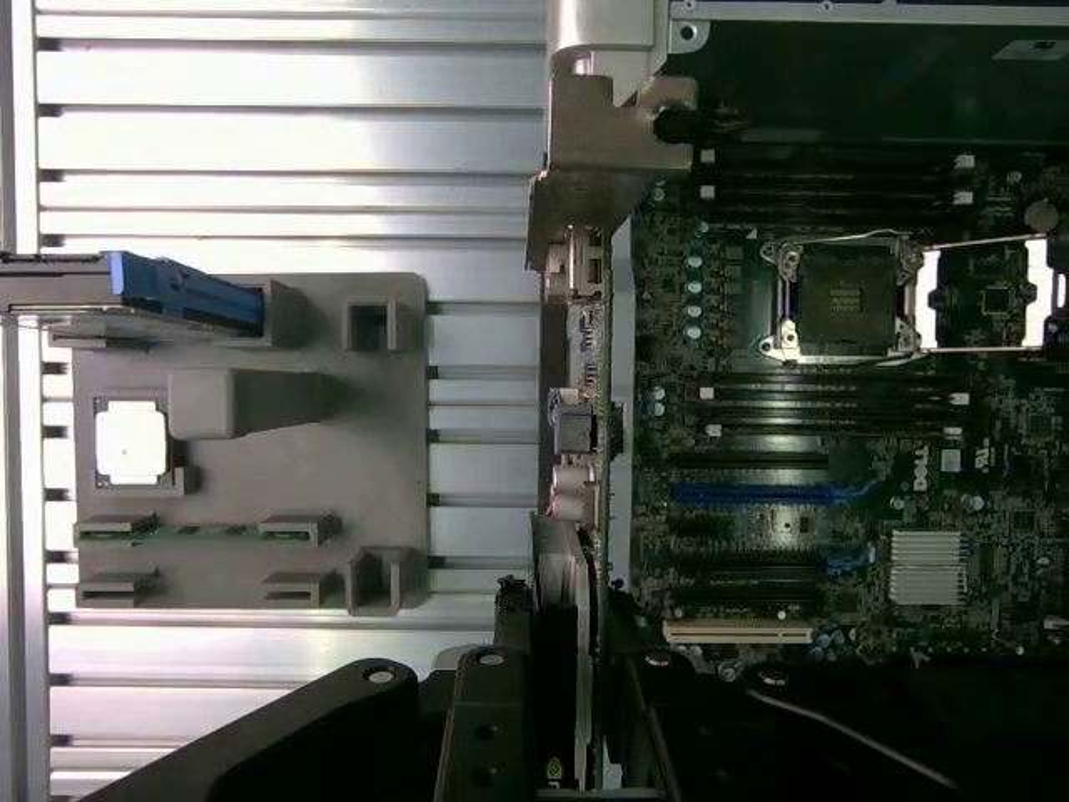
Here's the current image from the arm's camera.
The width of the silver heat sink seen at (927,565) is four centimetres.
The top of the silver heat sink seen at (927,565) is two centimetres above the table.
